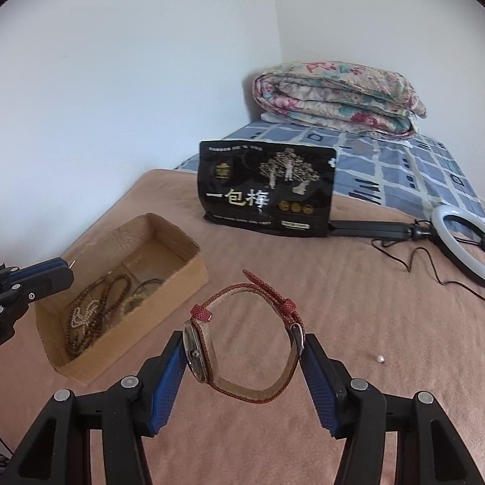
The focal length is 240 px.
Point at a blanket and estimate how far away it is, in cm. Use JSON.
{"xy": [342, 96], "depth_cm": 73.2}
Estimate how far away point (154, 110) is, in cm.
55.3
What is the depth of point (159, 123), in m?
0.593
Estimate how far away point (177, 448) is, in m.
0.208
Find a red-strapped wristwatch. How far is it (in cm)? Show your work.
Location: (196, 337)
Edges: (191, 310), (297, 362)
Span in pixels = √((297 − 191)² + (362 − 310)²) = 118 px
True span ≈ 5.7 cm
Depth = focal length × true span ÷ span in pixels = 240 × 5.7 ÷ 118 = 11.6 cm
